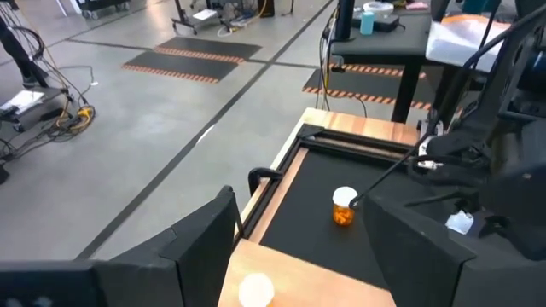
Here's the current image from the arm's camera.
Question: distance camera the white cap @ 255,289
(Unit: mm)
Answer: 357mm.

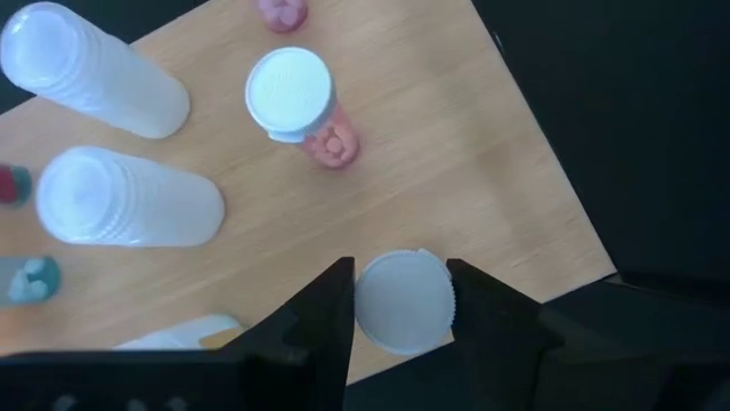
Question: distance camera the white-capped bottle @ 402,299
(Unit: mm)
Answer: 97mm.

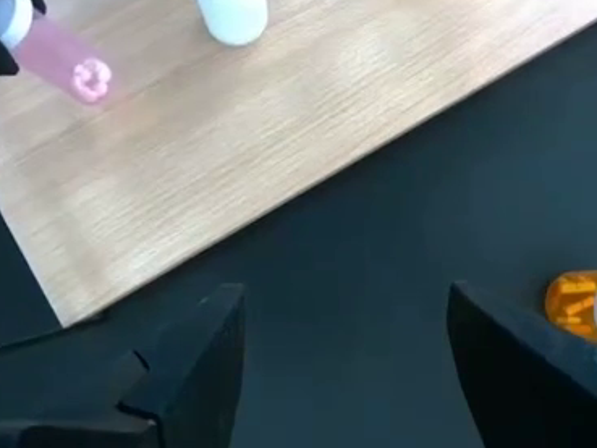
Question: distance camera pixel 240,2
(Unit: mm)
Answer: 239mm.

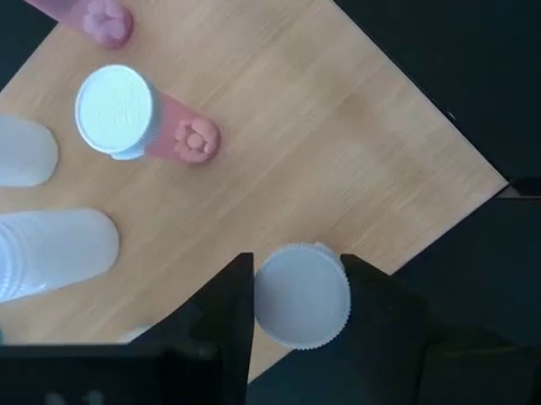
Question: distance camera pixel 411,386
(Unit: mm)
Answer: 62mm.

